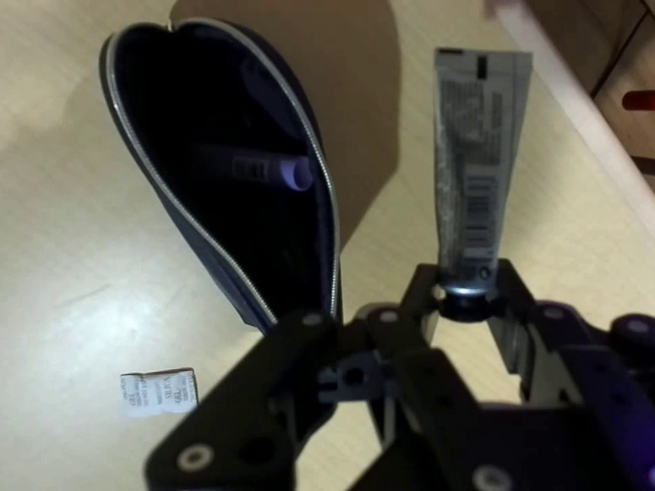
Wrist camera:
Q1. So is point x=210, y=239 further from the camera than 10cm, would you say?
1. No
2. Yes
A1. 2. Yes

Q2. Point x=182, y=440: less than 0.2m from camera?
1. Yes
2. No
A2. 1. Yes

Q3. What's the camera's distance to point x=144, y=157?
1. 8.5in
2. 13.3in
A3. 1. 8.5in

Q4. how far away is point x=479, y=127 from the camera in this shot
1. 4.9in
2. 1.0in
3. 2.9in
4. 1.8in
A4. 1. 4.9in

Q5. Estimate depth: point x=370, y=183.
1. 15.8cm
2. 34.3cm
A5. 2. 34.3cm

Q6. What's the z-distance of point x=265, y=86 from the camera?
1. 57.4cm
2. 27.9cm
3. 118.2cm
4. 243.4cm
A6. 2. 27.9cm

